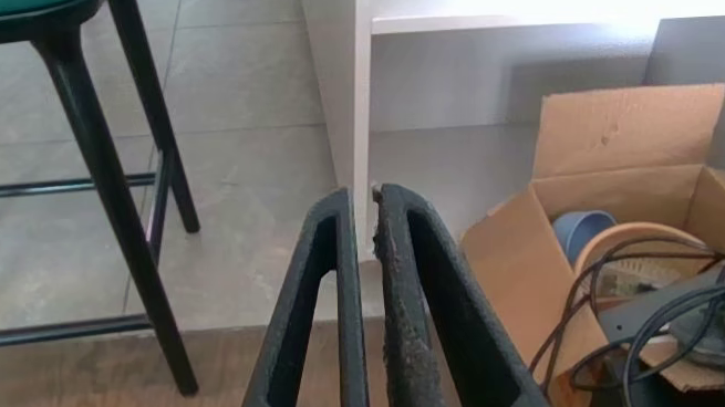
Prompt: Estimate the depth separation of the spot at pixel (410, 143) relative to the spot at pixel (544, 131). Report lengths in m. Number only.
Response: 0.360

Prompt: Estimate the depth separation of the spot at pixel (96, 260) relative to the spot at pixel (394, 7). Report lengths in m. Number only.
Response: 0.334

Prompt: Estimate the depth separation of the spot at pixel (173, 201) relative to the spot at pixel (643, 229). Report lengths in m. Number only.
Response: 0.387

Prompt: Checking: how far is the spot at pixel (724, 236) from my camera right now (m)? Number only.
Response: 0.961

